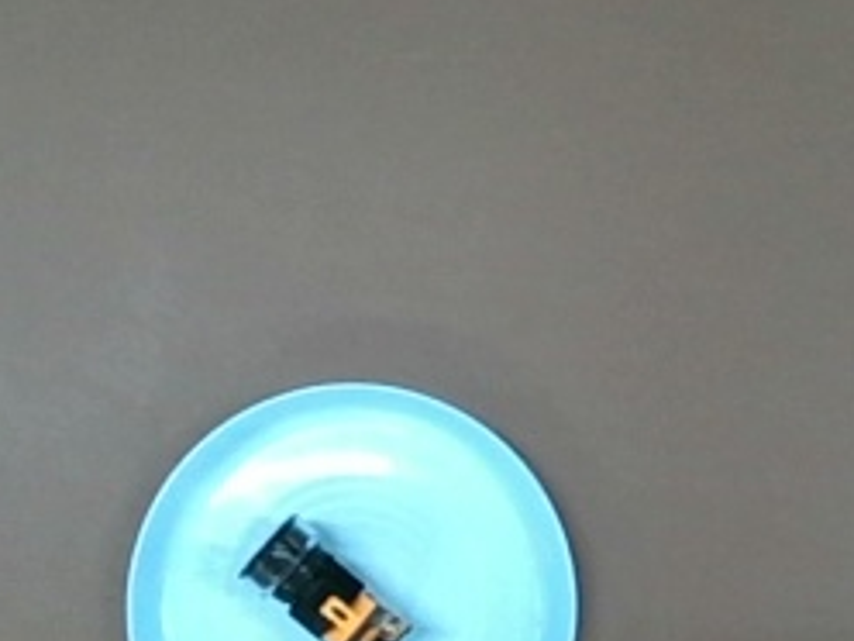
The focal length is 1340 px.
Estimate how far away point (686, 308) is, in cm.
57.2
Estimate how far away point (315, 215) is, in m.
0.575
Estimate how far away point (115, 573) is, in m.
0.572
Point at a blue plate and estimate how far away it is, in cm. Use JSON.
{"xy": [390, 473], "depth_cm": 56.6}
